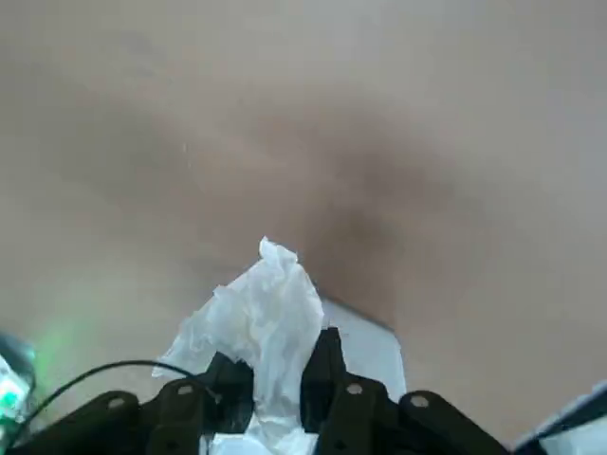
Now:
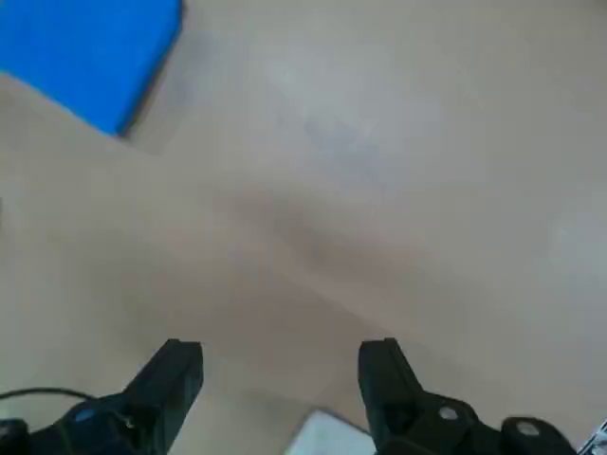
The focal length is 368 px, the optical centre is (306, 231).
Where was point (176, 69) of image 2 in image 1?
out of view
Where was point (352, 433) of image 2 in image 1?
[330, 313]
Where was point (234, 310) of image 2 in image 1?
[146, 138]
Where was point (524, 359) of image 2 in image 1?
out of view
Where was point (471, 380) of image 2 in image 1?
[515, 239]
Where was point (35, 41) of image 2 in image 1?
out of view
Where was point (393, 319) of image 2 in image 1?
[392, 142]
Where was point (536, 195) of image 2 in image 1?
out of view
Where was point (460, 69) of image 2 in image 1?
out of view
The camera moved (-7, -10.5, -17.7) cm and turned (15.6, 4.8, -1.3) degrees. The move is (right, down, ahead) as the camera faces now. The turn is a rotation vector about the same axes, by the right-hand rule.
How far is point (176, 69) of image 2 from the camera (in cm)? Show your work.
Match in image 1: out of view, so can't triangulate
Estimated depth: about 44.4 cm
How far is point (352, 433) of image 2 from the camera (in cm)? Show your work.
Match in image 1: (330, 313)
Lens distortion: small
Without the rotation = (330, 313) rotated by (-15.6, -4.8, 1.3) degrees = (297, 428)
Parallax in x = 297 - 352 = -55 px
Pixels from centre = 297 - 306 = -9 px
Depth = (focal length * move right - pixels from centre * move ahead) / parallax = (368 * (-7) - (-9) * (-17.7)) / (-55) = (-2576 - 159.3) / (-55) = -2735.3 / (-55) = 49.7 cm
